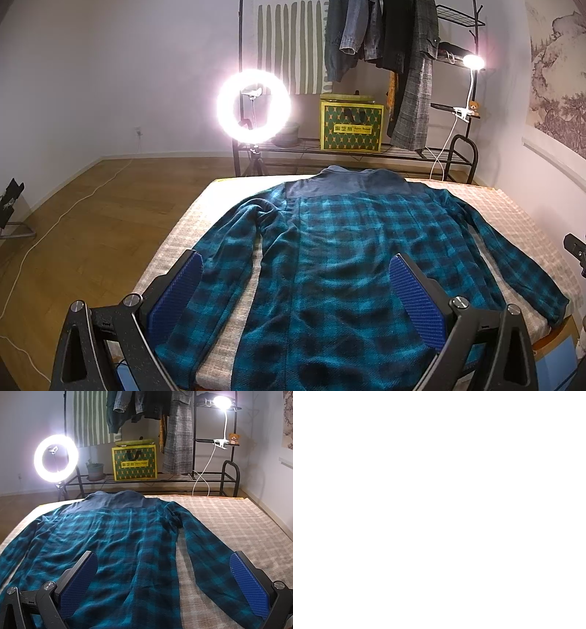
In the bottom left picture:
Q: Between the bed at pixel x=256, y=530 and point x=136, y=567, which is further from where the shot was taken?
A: bed at pixel x=256, y=530
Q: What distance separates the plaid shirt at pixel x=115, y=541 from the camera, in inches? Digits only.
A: 18.0
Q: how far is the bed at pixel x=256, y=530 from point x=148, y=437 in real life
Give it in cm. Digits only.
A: 120.1
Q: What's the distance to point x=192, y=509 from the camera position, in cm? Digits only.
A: 62.2
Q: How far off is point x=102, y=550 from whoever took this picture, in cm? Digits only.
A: 42.7
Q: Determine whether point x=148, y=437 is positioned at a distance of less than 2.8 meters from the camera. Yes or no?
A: yes
